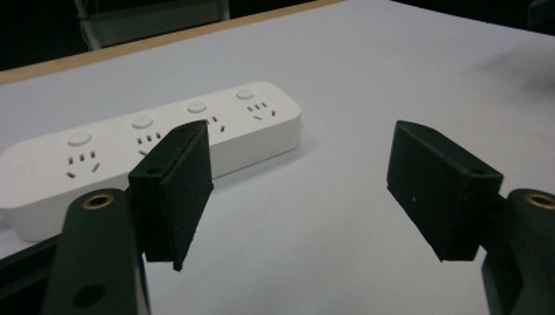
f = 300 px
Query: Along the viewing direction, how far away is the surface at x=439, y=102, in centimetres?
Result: Roughly 31.3 cm from the viewpoint.
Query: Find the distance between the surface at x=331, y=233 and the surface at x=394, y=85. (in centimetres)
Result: ~22.7 cm
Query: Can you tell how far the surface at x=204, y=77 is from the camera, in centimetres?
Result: 34.2 cm or so.
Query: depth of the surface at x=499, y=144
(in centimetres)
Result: Close to 25.5 cm.
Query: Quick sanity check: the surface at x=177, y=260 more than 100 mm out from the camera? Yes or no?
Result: no
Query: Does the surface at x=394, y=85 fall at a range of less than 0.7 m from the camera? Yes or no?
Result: yes
